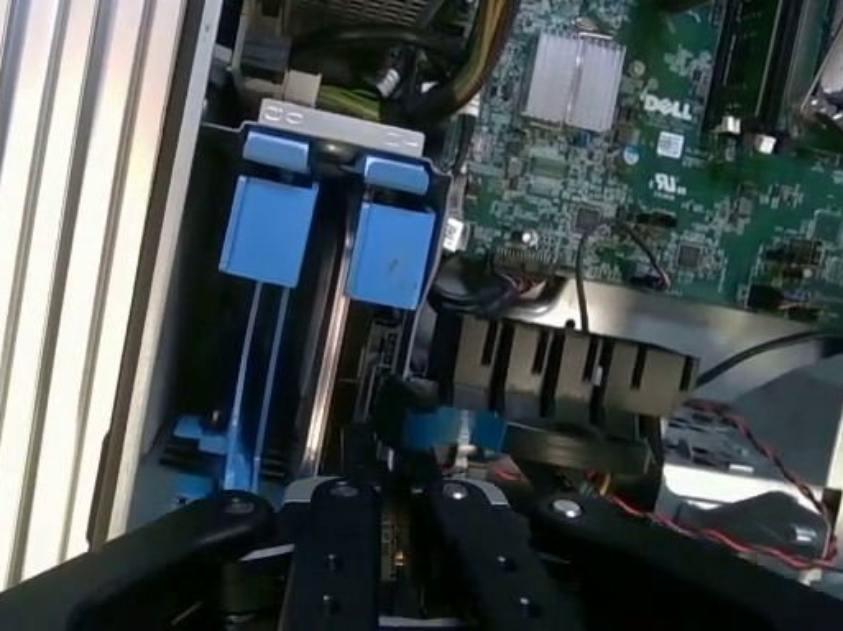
Operator: If the robot picked up the green motherboard seen at column 751, row 224, which horizontal direction would it need to carry it to reach the finned silver heatsink seen at column 575, row 71? Return JSON.
Robot: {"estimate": "left"}
Operator: Which direction in the image, down or up, should the finned silver heatsink seen at column 575, row 71 be moved toward the green motherboard seen at column 751, row 224? Return JSON.
Robot: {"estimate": "down"}
Operator: Is the finned silver heatsink seen at column 575, row 71 more than 0.72in wide from edge to edge? Return JSON.
Robot: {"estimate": true}
